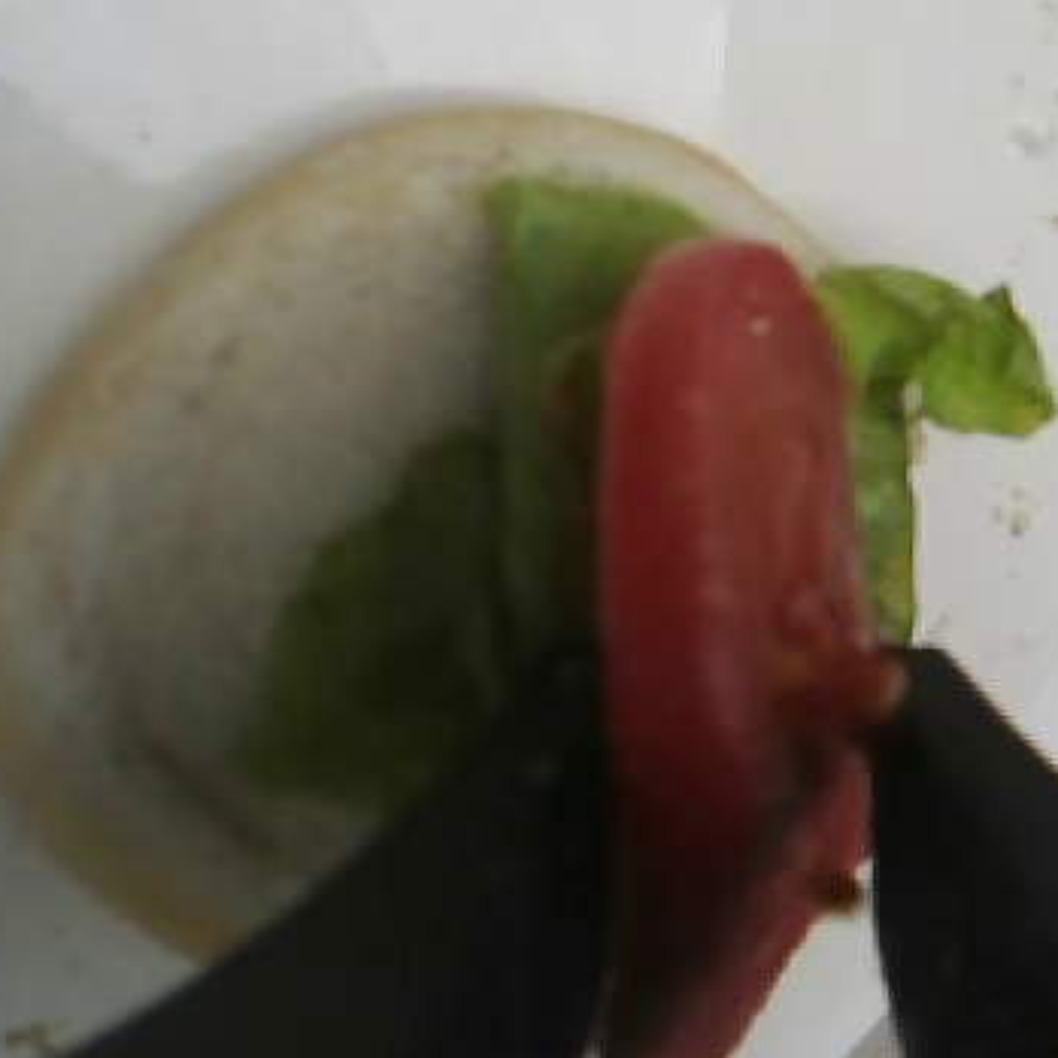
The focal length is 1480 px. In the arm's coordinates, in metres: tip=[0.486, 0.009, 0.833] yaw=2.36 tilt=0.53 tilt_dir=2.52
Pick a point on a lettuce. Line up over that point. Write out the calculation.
Lettuce: at (447, 635)
Spot straight below the gripper: (541, 579)
Error right in the picture: about -0.016 m
Error up in the picture: about 0.003 m
Picture right, in the arm's axes = (cos(yaw), sin(yaw)) = (cos(2.36), sin(2.36)) = (-0.710, 0.704)
Picture up, in the arm's axes = (-sin(yaw), cos(yaw)) = (-0.704, -0.710)
Move = error right * picture right + error up * picture up = -0.016 * (-0.710, 0.704) + 0.003 * (-0.704, -0.710) = (0.009, -0.013) m
New position = tip + move = (0.486, 0.009) + (0.009, -0.013) = (0.495, -0.004) m
Length of the move = sqrt(0.009^2 + (-0.013)^2) = 0.016 m
Lined up already (within 0.02 m)? 0.016 < 0.02, so yes
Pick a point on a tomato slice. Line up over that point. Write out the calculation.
Tomato slice: at (729, 635)
Spot straight below the gripper: (541, 579)
Error right in the picture: about -0.010 m, ignoring height (the point only appears right of the landing spot because of the viewpoint)
Error up in the picture: about 0.018 m, ignoring height (the point only appears below the landing spot because of the viewpoint)
Picture right, in the arm's axes = (cos(yaw), sin(yaw)) = (cos(2.36), sin(2.36)) = (-0.710, 0.704)
Picture up, in the arm's axes = (-sin(yaw), cos(yaw)) = (-0.704, -0.710)
Move = error right * picture right + error up * picture up = -0.010 * (-0.710, 0.704) + 0.018 * (-0.704, -0.710) = (-0.006, -0.020) m
New position = tip + move = (0.486, 0.009) + (-0.006, -0.020) = (0.480, -0.011) m
Length of the move = sqrt((-0.006)^2 + (-0.020)^2) = 0.021 m
Lined up already (within 0.02 m)? 0.021 >= 0.02, so no
